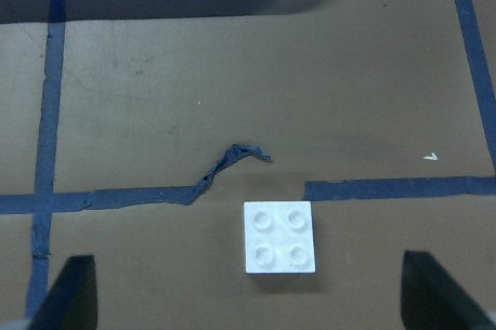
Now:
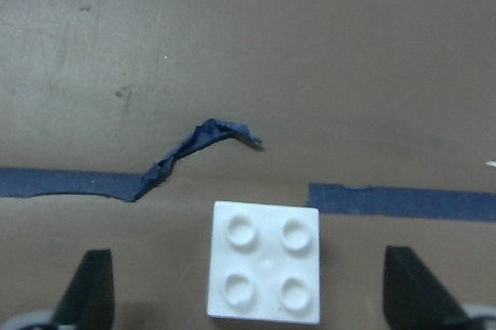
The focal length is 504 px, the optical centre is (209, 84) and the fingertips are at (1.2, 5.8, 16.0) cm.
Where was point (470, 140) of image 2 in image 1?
[412, 142]
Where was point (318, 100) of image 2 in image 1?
[307, 123]
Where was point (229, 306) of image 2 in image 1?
[258, 266]
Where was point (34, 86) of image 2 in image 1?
[112, 131]
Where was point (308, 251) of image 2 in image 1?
[305, 229]
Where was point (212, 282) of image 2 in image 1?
[247, 253]
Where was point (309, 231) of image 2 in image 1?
[305, 216]
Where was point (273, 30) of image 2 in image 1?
[272, 76]
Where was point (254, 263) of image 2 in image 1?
[272, 238]
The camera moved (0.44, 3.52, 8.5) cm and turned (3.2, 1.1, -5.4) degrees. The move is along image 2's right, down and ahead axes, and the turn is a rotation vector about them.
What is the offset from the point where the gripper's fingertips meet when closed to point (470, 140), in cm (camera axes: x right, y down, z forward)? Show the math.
In image 1: (412, 142)
Lens distortion: small
Corrected for the turn = (412, 142) rotated by (-3.2, -1.1, 5.4) degrees = (395, 189)
Shift in x = 395 − 470 = -75 px
Pixels from centre = 395 − 209 = 186 px
Depth = (focal length × move right − pixels from centre × move ahead) ÷ shift = (504 × 0.44 − 186 × 8.5) ÷ (-75) = (221.76 − 1581) ÷ (-75) = -1359.24 ÷ (-75) = 18.1 cm
Right of the camera = (x − centre x) × depth ÷ focal length = (470 − 209) × 18.1 ÷ 504 = 9.4 cm
Down from the camera = (y − centre y) × depth ÷ focal length = (140 − 84) × 18.1 ÷ 504 = 2.0 cm
From the fingertips = (right, down, depth) − fingertips = (9.4, 2.0, 18.1) − (1.2, 5.8, 16.0) = (8.2, -3.8, 2.1) cm
If I closed now, would that point be between the fingertips? no
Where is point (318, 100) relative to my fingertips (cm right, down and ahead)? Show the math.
In image 1: (307, 123)
Lens distortion: small
Corrected for the turn = (307, 123) rotated by (-3.2, -1.1, 5.4) degrees = (292, 160)
Shift in y = 160 − 100 = 60 px
Pixels from centre = 160 − 84 = 76 px
Depth = (focal length × move down − pixels from centre × move ahead) ÷ shift = (504 × 3.52 − 76 × 8.5) ÷ 60 = (1774.08 − 646) ÷ 60 = 1128.08 ÷ 60 = 18.8 cm
Right of the camera = (x − centre x) × depth ÷ focal length = (318 − 209) × 18.8 ÷ 504 = 4.1 cm
Down from the camera = (y − centre y) × depth ÷ focal length = (100 − 84) × 18.8 ÷ 504 = 0.6 cm
From the fingertips = (right, down, depth) − fingertips = (4.1, 0.6, 18.8) − (1.2, 5.8, 16.0) = (2.9, -5.2, 2.8) cm
If I closed now, would that point be between the fingertips? no
